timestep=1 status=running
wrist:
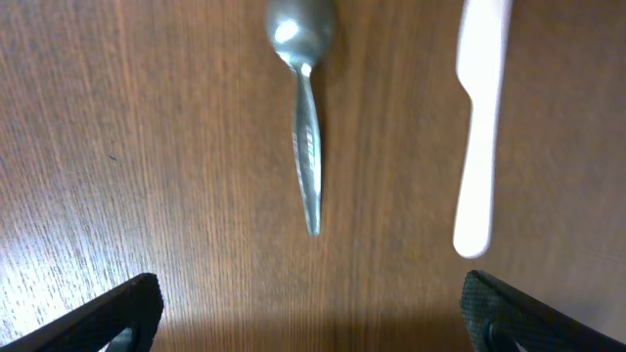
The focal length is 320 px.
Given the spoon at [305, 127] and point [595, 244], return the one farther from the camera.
point [595, 244]
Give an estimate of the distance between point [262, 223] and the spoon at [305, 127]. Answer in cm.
5.7
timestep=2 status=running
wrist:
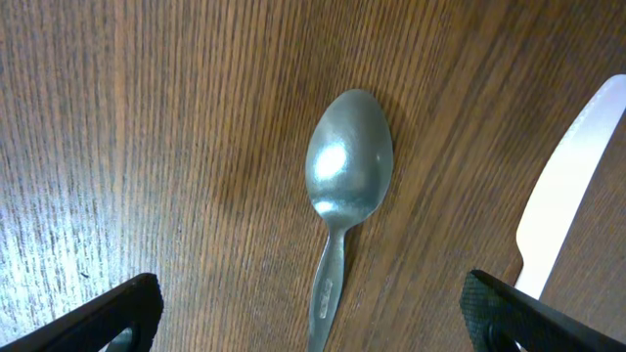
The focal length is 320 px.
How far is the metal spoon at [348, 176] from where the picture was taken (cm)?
9.9
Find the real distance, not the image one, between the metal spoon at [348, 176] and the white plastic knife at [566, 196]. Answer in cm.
10.4
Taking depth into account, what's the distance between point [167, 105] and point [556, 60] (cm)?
13.4
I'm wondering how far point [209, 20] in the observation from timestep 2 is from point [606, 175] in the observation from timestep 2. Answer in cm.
16.7
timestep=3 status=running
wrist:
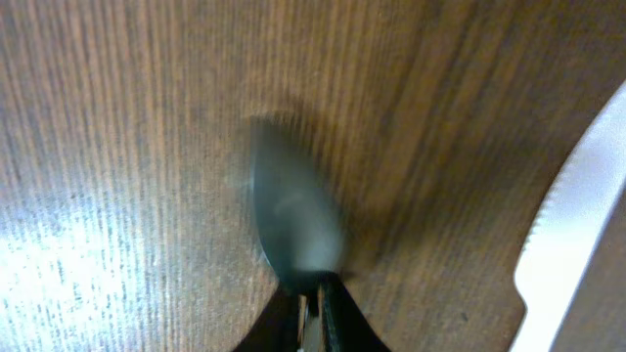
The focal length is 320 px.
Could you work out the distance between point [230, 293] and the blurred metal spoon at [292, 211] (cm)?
3.5
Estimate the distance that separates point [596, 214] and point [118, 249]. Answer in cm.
14.7
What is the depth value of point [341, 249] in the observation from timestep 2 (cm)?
11.6
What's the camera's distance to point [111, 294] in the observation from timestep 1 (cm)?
7.7
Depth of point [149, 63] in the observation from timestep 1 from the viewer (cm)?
13.8
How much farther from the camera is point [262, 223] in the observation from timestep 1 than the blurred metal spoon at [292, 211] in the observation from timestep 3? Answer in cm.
8.2
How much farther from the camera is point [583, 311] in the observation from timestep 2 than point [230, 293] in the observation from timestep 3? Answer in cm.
6.7
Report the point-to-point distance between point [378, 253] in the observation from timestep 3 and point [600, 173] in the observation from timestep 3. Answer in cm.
7.1
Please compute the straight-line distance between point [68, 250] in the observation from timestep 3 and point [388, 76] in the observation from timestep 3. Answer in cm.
9.8
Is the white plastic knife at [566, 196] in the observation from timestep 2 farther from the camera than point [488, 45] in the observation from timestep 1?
No.
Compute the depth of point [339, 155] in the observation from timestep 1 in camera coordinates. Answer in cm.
16.7
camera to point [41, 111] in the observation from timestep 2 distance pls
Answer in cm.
9.6
